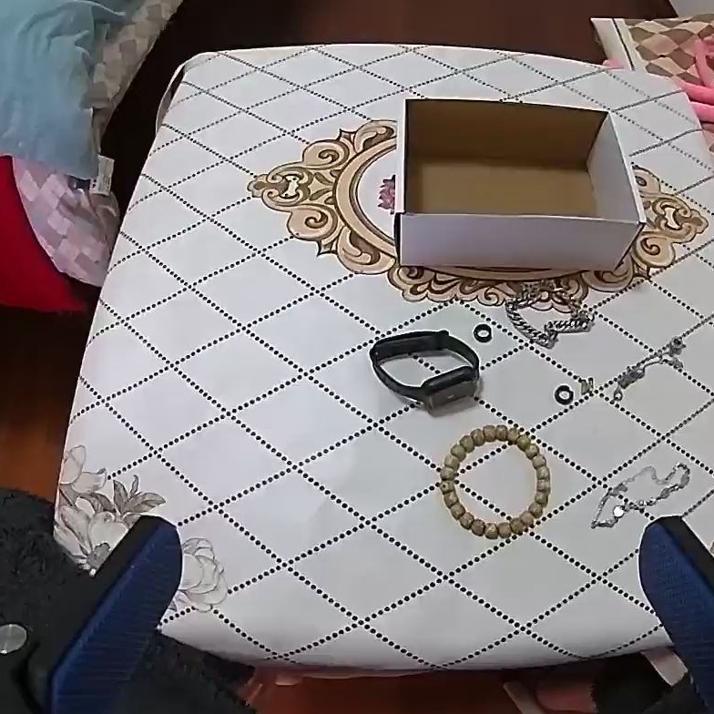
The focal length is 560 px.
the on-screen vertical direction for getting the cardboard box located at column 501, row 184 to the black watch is down
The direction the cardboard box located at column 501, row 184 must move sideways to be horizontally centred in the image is left.
